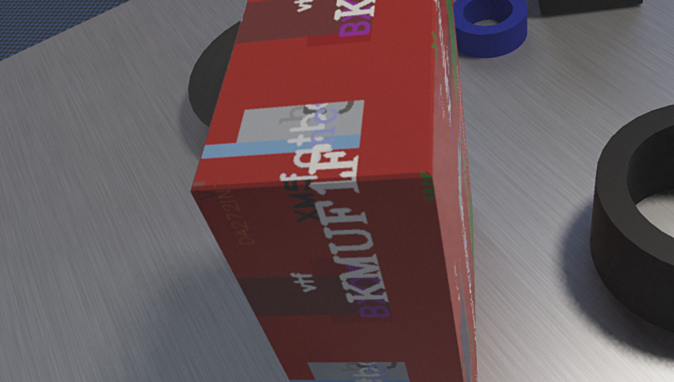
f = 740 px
Find out if point (296, 333) is farther than 10 cm from the camera
Write 1 for yes and 0 for no.
Answer: 1
Compute the depth of point (381, 184) in camera coordinates. Round it.
Answer: ~16 cm
Work out how far point (652, 114) is from the camera's viewpoint. Round it.
Answer: ~35 cm
Find which of point (391, 352) and point (242, 7) lies farther from the camera.
Answer: point (242, 7)
What distance is there between point (381, 184) and point (296, 333)? Round it.
Answer: ~7 cm
